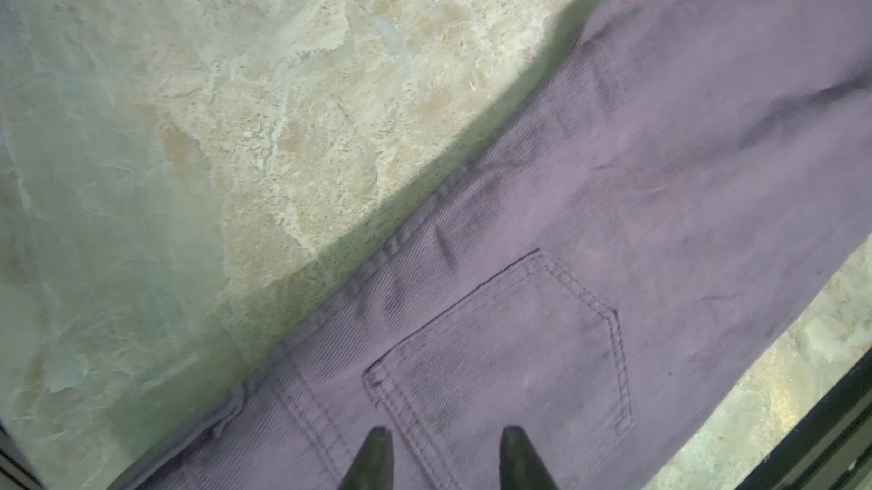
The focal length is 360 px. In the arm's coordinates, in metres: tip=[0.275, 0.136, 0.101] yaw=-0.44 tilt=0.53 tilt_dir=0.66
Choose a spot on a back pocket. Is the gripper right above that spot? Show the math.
Back pocket: pixel (521, 353)
Spot straight below the gripper: (403, 344)
Offset right in the picture ≈ 0.065 m
Offset up in the picture ≈ -0.011 m
Picture right, in the arm's axes = (cos(yaw), sin(yaw)) = (cos(-0.44), sin(-0.44)) = (0.905, -0.426)
Picture up, in the arm's axes = (-sin(yaw), cos(yaw)) = (0.426, 0.905)
Move = offset right * picture right + offset up * picture up = 0.065 * (0.905, -0.426) + (-0.011) * (0.426, 0.905) = (0.054, -0.038) m
New position = tip + move = (0.275, 0.136) + (0.054, -0.038) = (0.329, 0.098) m
Distance to move = sqrt(0.054^2 + (-0.038)^2) = 0.066 m
Lined up (within 0.02 m)? 0.066 >= 0.02, so no
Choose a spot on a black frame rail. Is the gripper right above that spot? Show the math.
Black frame rail: pixel (850, 435)
Spot straight below the gripper: (403, 344)
Offset right in the picture ≈ 0.361 m
Offset up in the picture ≈ -0.103 m
Picture right, in the arm's axes = (cos(yaw), sin(yaw)) = (cos(-0.44), sin(-0.44)) = (0.905, -0.426)
Picture up, in the arm's axes = (-sin(yaw), cos(yaw)) = (0.426, 0.905)
Move = offset right * picture right + offset up * picture up = 0.361 * (0.905, -0.426) + (-0.103) * (0.426, 0.905) = (0.283, -0.247) m
New position = tip + move = (0.275, 0.136) + (0.283, -0.247) = (0.558, -0.111) m
Distance to move = sqrt(0.283^2 + (-0.247)^2) = 0.376 m
Lined up (within 0.02 m)? 0.376 >= 0.02, so no
